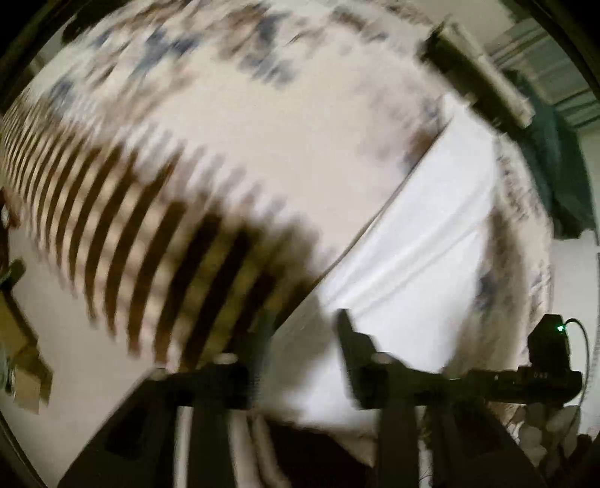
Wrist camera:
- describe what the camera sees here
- A wrist-level view of black gripper fingers over a white cloth on a bed with a floral and striped cover, with another dark device with a green light at the right.
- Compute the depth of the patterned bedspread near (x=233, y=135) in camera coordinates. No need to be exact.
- 0.18 m
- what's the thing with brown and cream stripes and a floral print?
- It looks like a patterned bed cover.
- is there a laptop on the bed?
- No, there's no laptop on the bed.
